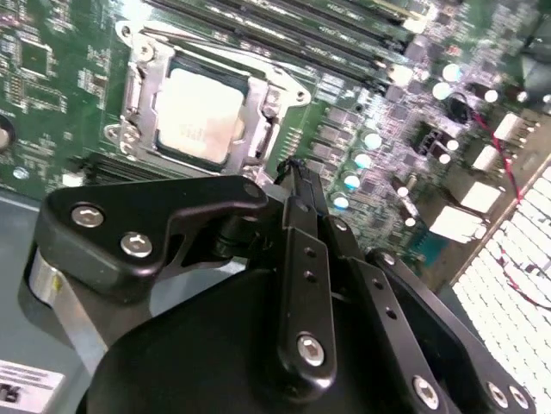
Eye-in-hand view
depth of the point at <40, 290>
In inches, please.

3.0 in.

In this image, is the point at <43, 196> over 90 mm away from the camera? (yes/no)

Yes.

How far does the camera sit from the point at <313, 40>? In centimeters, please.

16.9 cm.

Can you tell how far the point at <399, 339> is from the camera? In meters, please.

0.078 m.

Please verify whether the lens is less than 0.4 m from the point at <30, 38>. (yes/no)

Yes.

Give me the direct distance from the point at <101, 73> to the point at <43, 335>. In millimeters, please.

134 mm.

